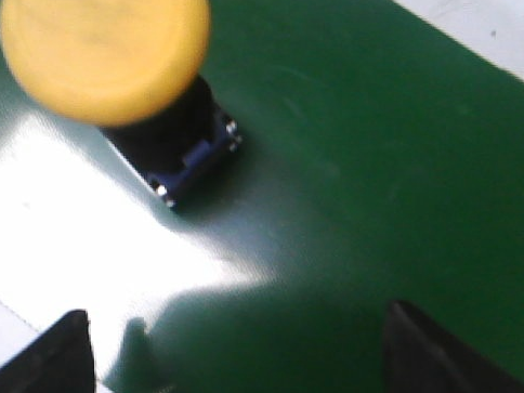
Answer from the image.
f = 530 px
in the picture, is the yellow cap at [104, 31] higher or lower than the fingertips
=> The yellow cap at [104, 31] is higher in the picture.
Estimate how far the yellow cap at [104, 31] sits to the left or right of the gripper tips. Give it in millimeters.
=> To be in line with the yellow cap at [104, 31], the fingertips should slide 23mm left.
